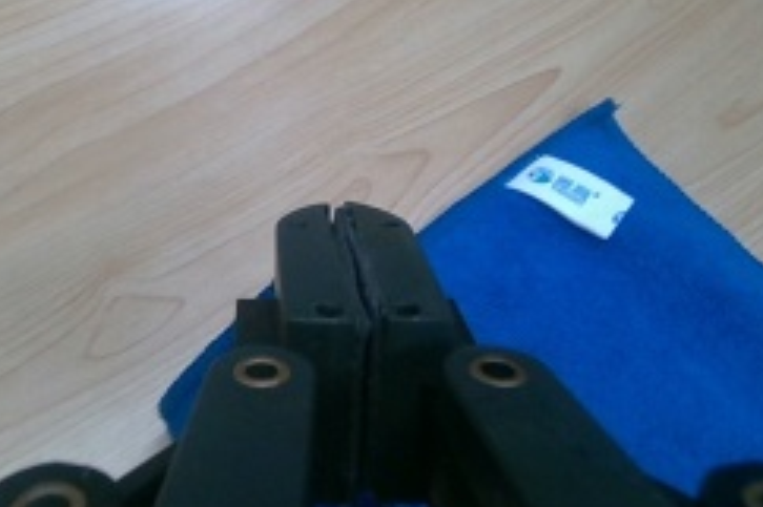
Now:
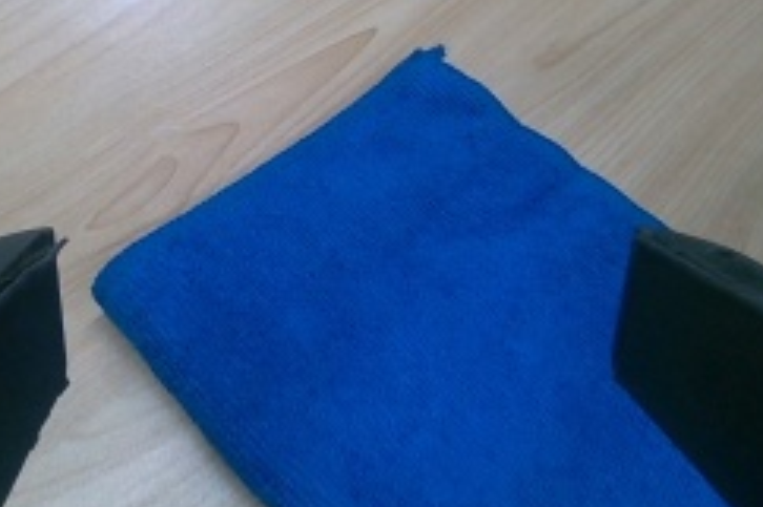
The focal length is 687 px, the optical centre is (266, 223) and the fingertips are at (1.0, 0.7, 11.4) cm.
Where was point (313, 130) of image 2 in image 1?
[505, 166]
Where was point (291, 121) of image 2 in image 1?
[481, 154]
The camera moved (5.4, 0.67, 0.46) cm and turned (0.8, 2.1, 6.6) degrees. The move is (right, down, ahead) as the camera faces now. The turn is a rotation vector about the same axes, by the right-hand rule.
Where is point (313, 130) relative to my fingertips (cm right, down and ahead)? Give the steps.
Match in image 1: (505, 166)
Lens distortion: small
With the camera's turn undone = (505, 166) rotated by (-0.8, -2.1, -6.6) degrees = (469, 151)
Disparity in x = 469 - 313 = 156 px
Pixels from centre = 469 - 266 = 203 px
Depth = (focal length · move right - pixels from centre · move ahead) / disparity = (687 · 5.4 - 203 · 0.46) / 156 = (3709.8 - 93.38) / 156 = 3616.42 / 156 = 23.2 cm
Right of the camera = (x - centre x) · depth / focal length = (313 - 266) · 23.2 / 687 = 1.6 cm
Down from the camera = (y - centre y) · depth / focal length = (130 - 223) · 23.2 / 687 = -3.1 cm
From the fingertips = (right, down, depth) - fingertips = (1.6, -3.1, 23.2) - (1.0, 0.7, 11.4) = (0.6, -3.8, 11.8) cm
Between the fingers? no
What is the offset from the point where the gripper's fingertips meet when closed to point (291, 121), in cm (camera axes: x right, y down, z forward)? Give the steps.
Match in image 1: (481, 154)
Lens distortion: small
With the camera's turn undone = (481, 154) rotated by (-0.8, -2.1, -6.6) degrees = (445, 142)
Disparity in x = 445 - 291 = 154 px
Pixels from centre = 445 - 266 = 179 px
Depth = (focal length · move right - pixels from centre · move ahead) / disparity = (687 · 5.4 - 179 · 0.46) / 154 = (3709.8 - 82.34) / 154 = 3627.46 / 154 = 23.6 cm
Right of the camera = (x - centre x) · depth / focal length = (291 - 266) · 23.6 / 687 = 0.9 cm
Down from the camera = (y - centre y) · depth / focal length = (121 - 223) · 23.6 / 687 = -3.5 cm
From the fingertips = (right, down, depth) - fingertips = (0.9, -3.5, 23.6) - (1.0, 0.7, 11.4) = (-0.1, -4.2, 12.2) cm
Between the fingers? no
